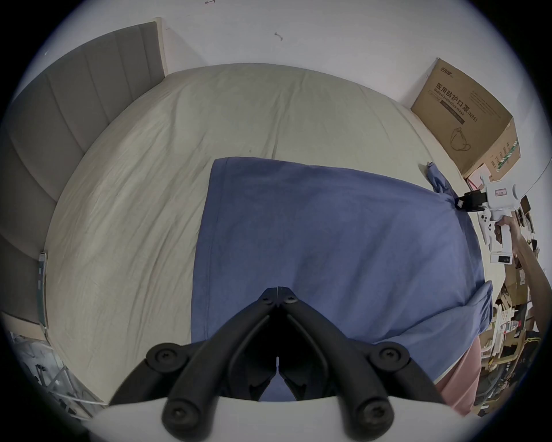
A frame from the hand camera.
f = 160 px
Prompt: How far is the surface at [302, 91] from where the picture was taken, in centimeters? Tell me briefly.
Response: It's 37.7 cm away.

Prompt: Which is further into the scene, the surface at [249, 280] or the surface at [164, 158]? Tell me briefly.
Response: My answer is the surface at [164, 158].

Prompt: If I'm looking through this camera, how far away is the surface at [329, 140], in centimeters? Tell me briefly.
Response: I'd estimate 26.7 cm.

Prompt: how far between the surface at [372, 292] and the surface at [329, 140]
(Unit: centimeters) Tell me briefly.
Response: Around 25.6 cm, point to point.

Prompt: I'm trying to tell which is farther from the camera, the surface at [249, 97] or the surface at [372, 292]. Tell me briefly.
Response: That's the surface at [249, 97].

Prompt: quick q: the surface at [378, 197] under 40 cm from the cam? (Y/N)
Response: Y

